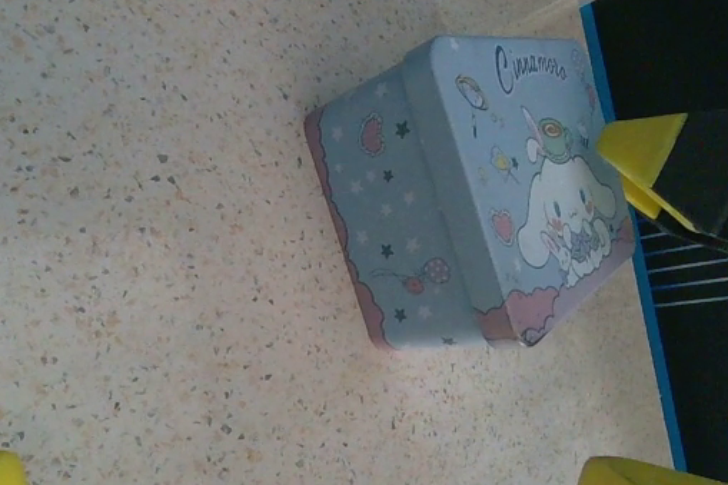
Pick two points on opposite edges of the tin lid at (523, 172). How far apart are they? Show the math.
Real size ≈ 12.6 cm
Edges: (487, 37), (563, 316)
Size in pixels = √((563 - 487)² + (316 - 37)²) = 289 px
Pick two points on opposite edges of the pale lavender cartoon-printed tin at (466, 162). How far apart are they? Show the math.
Real size ≈ 12.3 cm
Edges: (430, 41), (522, 344)
Size in pixels = √((522 - 430)² + (344 - 41)²) = 317 px
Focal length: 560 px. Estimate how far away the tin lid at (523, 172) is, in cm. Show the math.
Distance from the camera = focal length × real size / size in pixels = 560 × 12.6 / 289 = 24.4 cm
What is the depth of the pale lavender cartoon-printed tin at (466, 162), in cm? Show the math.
Distance from the camera = focal length × real size / size in pixels = 560 × 12.3 / 317 = 21.7 cm
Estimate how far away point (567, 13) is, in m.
0.535
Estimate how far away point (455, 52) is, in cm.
21.9
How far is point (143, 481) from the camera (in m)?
0.187
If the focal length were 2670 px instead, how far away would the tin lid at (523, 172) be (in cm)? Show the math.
Distance from the camera = focal length × real size / size in pixels = 2670 × 12.6 / 289 = 116.4 cm
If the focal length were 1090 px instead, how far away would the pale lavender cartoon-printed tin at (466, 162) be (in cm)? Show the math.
Distance from the camera = focal length × real size / size in pixels = 1090 × 12.3 / 317 = 42.3 cm
